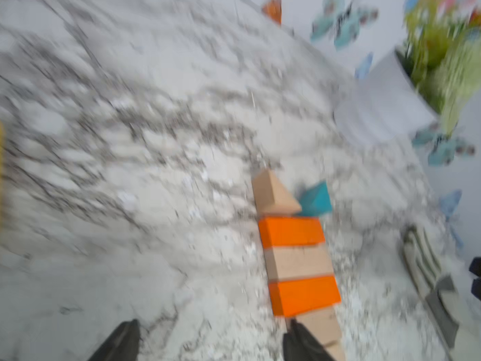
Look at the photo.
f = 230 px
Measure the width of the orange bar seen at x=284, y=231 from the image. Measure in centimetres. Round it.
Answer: That'd be about 3 centimetres.
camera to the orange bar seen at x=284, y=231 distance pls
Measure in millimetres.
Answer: I'd estimate 237 millimetres.
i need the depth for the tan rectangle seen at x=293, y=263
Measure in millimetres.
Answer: Somewhere near 228 millimetres.
